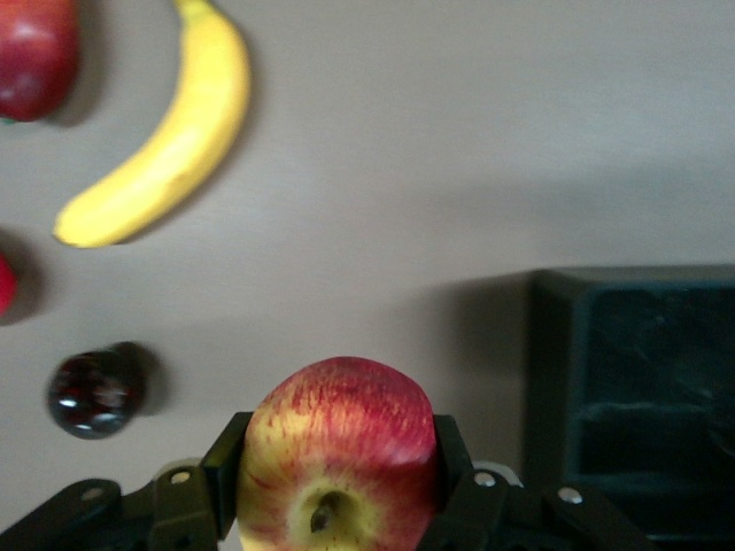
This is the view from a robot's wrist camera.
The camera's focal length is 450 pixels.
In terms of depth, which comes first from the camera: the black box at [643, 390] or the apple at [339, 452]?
apple
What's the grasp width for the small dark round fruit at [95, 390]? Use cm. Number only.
6.0
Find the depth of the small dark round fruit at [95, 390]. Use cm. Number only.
29.4
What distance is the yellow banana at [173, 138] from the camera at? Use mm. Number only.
273
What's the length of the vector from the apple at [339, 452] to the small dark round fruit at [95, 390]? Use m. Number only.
0.245
